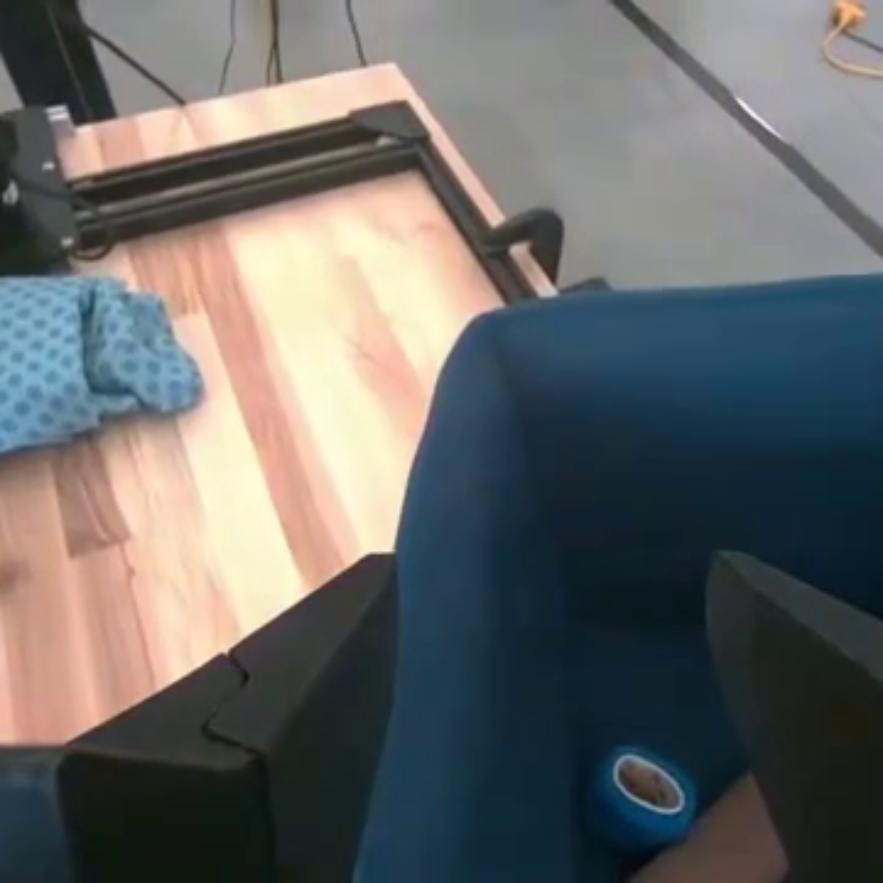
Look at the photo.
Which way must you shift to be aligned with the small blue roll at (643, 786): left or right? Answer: I'm going with right.
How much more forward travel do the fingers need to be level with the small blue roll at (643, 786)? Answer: Approximately 20.9 cm.
